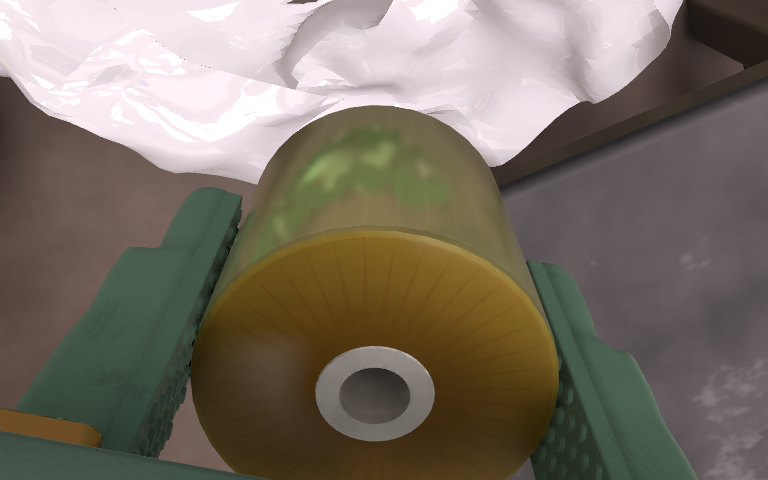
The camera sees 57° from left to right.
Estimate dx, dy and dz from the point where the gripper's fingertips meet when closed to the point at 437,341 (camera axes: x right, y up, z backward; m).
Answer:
(0.010, -0.010, 0.042)

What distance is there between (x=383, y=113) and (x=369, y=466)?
0.237 feet

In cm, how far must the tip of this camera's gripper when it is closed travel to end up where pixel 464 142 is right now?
3.3

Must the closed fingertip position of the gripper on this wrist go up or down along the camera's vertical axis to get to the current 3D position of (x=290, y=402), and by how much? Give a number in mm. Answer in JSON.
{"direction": "down", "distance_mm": 21}

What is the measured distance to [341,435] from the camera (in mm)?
119

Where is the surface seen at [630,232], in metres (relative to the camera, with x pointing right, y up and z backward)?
(0.100, 0.003, -0.288)

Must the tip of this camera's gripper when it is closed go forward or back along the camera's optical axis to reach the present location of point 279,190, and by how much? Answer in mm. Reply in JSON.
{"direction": "back", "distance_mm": 24}

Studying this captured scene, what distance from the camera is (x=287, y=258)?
4.08 inches

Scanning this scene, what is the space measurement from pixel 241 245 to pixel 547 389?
0.182ft

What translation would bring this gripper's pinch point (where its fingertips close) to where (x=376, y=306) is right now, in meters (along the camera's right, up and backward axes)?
(0.000, -0.004, 0.045)

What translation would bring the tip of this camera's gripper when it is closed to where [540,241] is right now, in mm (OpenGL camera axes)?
(65, 5, -137)

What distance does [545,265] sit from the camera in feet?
0.489

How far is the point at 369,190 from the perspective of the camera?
0.114 meters

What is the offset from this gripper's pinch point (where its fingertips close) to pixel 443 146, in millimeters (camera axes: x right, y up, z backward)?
(13, 25, 10)

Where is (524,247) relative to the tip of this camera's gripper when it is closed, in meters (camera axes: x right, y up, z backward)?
(0.059, 0.003, -0.138)

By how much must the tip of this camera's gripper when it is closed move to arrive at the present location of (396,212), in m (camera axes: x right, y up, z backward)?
(0.003, 0.010, 0.046)

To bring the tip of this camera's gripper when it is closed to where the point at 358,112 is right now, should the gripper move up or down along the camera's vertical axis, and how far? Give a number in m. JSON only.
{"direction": "up", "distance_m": 0.033}

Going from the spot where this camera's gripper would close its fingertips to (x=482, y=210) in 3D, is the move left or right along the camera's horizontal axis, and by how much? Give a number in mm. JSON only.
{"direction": "right", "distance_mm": 19}

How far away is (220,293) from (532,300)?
0.155 ft

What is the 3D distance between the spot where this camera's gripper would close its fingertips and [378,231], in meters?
0.051
